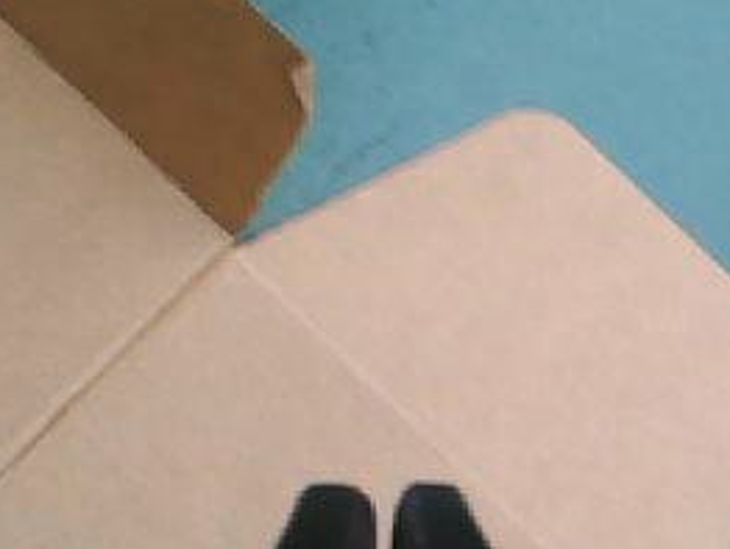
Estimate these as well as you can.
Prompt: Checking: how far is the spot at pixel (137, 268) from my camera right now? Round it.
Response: About 15 in.

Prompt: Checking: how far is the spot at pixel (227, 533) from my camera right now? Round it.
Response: About 15 in.

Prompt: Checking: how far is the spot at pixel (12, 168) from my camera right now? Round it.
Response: About 15 in.

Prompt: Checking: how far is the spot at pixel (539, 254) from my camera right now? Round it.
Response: About 16 in.

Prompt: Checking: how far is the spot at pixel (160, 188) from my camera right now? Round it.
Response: About 15 in.

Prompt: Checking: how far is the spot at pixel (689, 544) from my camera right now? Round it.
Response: About 16 in.

